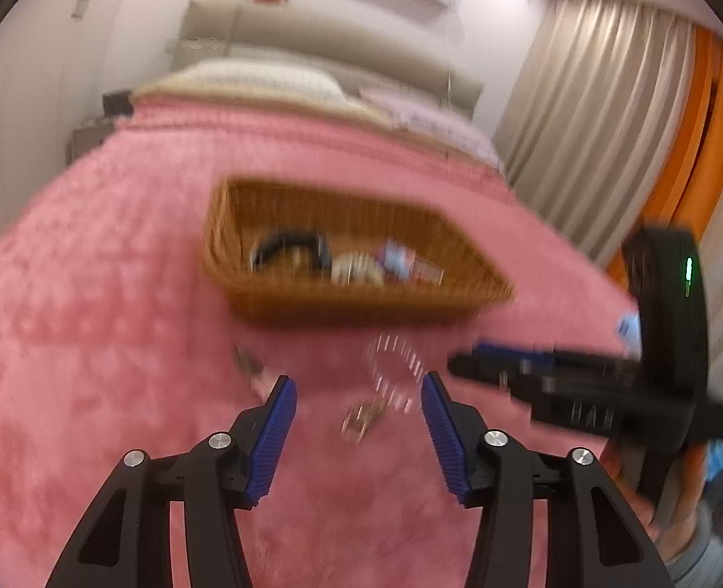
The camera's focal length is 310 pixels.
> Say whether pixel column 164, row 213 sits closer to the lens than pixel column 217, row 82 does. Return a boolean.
true
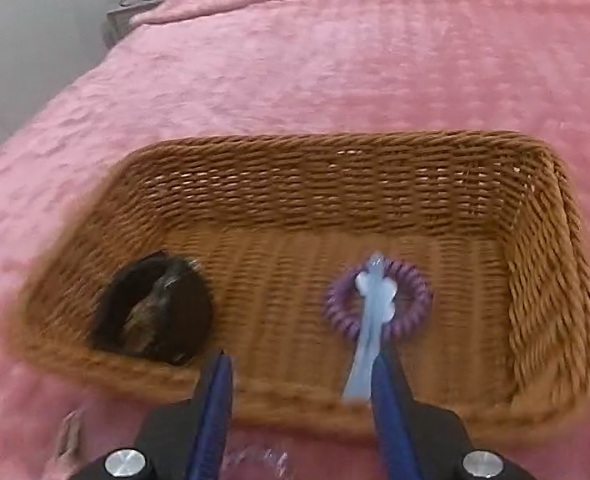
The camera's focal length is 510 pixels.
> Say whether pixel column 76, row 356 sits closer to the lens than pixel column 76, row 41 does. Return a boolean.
true
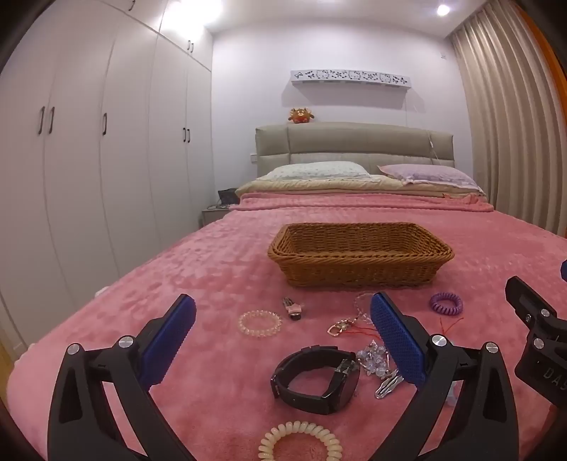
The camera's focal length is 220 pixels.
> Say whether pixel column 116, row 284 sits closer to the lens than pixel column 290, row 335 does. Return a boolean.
false
